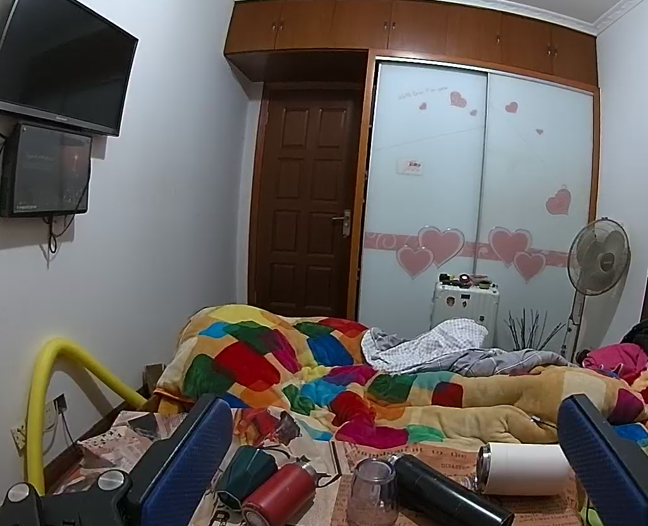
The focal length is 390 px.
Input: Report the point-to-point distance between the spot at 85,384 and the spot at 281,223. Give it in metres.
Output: 2.04 metres.
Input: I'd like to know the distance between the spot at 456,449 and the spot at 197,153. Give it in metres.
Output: 2.21 metres.
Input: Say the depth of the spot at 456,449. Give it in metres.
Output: 0.72 metres.
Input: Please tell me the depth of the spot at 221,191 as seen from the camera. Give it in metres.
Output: 2.78 metres.
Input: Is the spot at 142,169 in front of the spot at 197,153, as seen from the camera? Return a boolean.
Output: True
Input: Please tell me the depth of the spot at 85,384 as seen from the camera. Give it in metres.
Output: 1.35 metres.
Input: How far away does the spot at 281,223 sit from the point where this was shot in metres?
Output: 3.10 metres.
